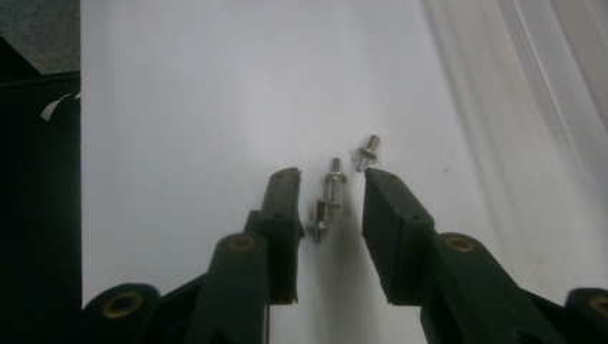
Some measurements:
Would you say the spot at pixel (257,301) is behind the spot at pixel (344,224), depth-wise, from the camera's view?
Answer:
No
I'd like the distance from the camera to the spot at pixel (159,119). Give it in m. Number only.
Answer:
0.131
Is distance camera to the spot at pixel (111,273) smaller than 0.05 m?
Answer:
No
Which one is deeper in the image, the spot at pixel (531,297) or the spot at pixel (250,123)?
Answer:
spot at pixel (250,123)
Give me the range from the camera to the spot at pixel (443,255). Give it in m. Number only.
Answer:
0.065
Please determine how far apart the spot at pixel (344,224) and the spot at pixel (257,301) are. Give it in m. Number only.
Answer:
0.073
